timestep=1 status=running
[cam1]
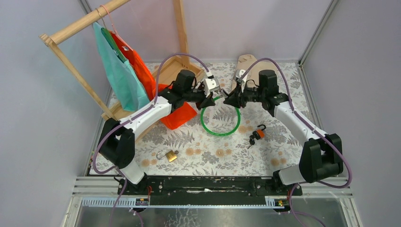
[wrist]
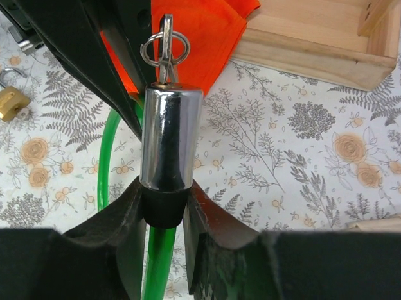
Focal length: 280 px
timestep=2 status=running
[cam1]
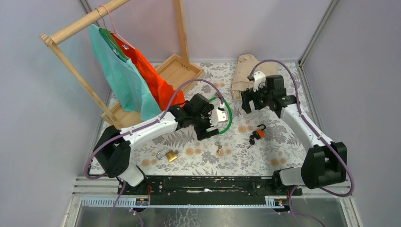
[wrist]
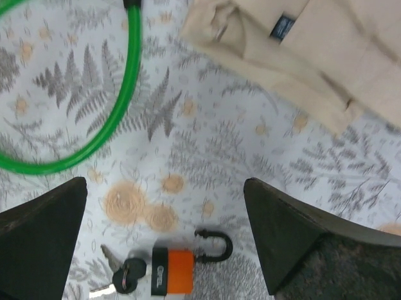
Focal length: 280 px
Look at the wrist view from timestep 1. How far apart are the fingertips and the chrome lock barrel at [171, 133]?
5.5 centimeters.
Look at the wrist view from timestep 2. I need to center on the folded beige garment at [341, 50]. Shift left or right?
Right.
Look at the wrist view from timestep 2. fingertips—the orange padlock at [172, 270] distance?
16.1 centimeters.
